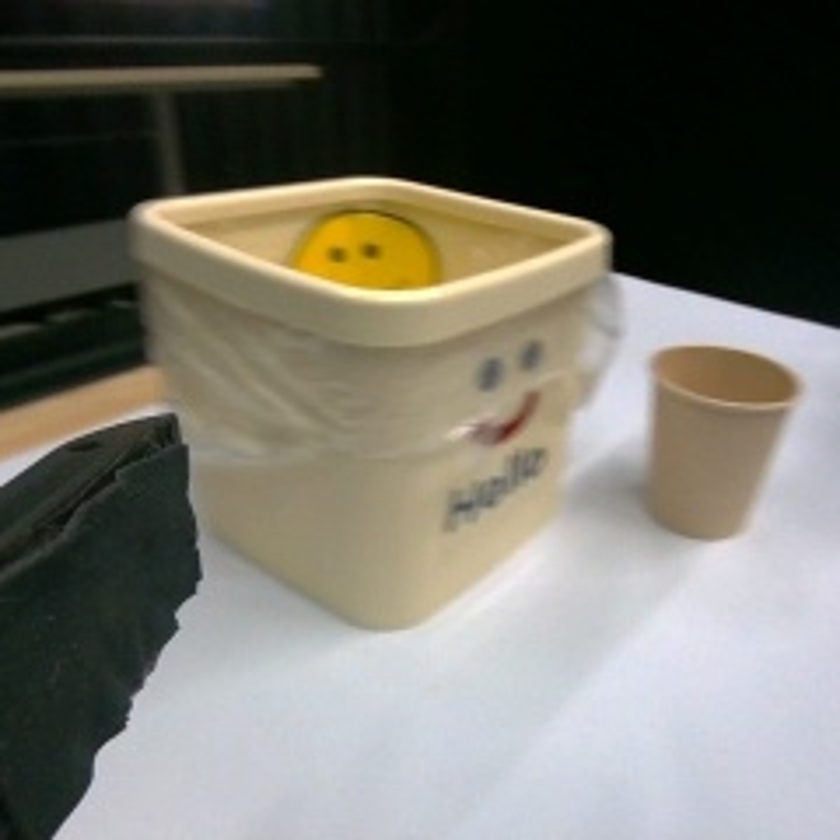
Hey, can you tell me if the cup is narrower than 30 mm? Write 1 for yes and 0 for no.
0

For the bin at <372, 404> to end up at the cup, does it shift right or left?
Right

